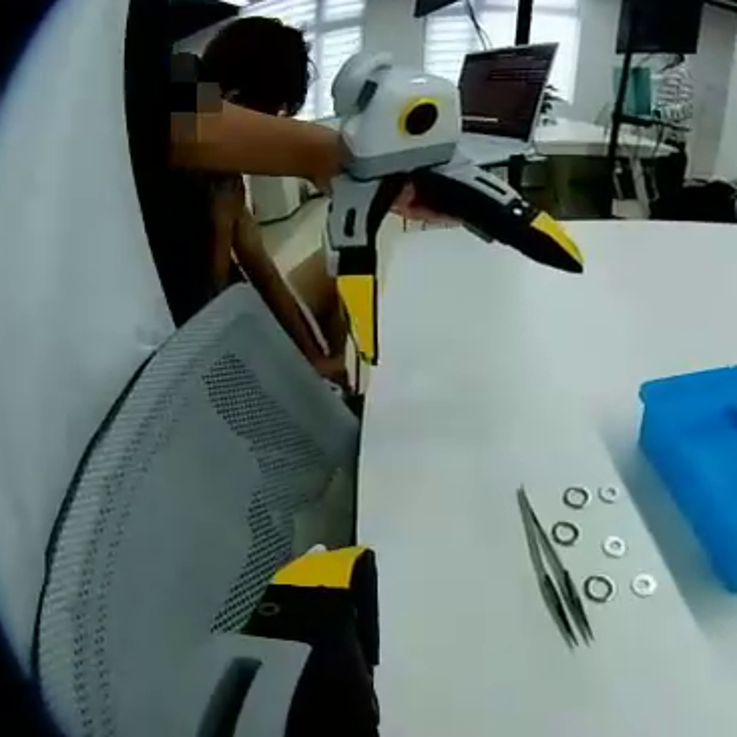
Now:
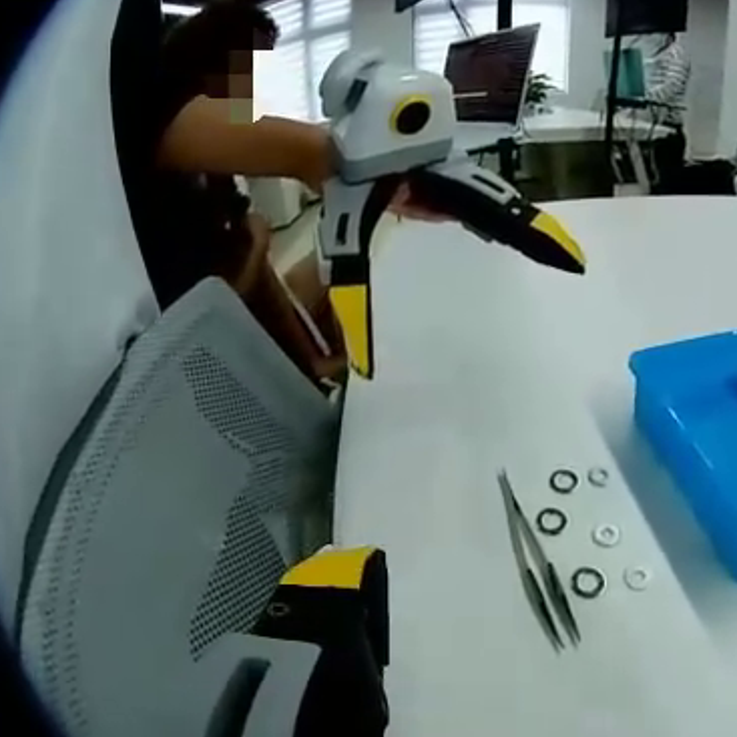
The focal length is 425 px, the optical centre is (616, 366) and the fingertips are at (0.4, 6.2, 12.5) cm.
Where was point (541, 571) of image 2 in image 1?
[558, 577]
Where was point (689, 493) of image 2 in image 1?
[689, 511]
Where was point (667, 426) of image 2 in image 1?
[670, 450]
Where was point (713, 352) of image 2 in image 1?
[714, 384]
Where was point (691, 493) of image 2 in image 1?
[691, 511]
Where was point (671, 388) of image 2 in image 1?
[675, 416]
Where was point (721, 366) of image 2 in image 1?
[720, 397]
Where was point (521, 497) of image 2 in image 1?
[538, 510]
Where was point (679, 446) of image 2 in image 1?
[681, 469]
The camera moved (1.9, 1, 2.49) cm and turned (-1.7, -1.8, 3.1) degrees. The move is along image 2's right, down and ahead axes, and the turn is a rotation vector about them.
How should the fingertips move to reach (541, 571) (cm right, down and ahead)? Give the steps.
Same point in image 1: (558, 577)
Lens distortion: significant, but it mostly cancels in the depth
Corrected for the turn = (558, 577) rotated by (1.7, 1.8, -3.1) degrees = (583, 563)
Shift in x = 583 - 541 = 42 px
Pixels from centre = 583 - 616 = -33 px
Depth = (focal length * move right - pixels from centre * move ahead) / shift = (425 * 1.9 - (-33) * 2.49) / 42 = (807.5 - (-82.17)) / 42 = 889.67 / 42 = 21.2 cm
Right of the camera ~ -4.1 cm
Down from the camera ~ 11.3 cm
Offset = (right, down, depth) - fingertips = (-4.1, 11.3, 21.2) - (0.4, 6.2, 12.5) = (-4.5, 5.1, 8.7) cm
Would the fingertips close on that exact spot? no
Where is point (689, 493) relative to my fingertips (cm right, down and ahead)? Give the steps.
Same point in image 1: (689, 511)
Lens distortion: too large to triangulate
Depth by eye ~ 25.2 cm
Right of the camera ~ 4.5 cm
Down from the camera ~ 7.8 cm
Offset = (right, down, depth) - fingertips = (4.5, 7.8, 25.2) - (0.4, 6.2, 12.5) = (4.1, 1.6, 12.7) cm
Would the fingertips close on that exact spot? no
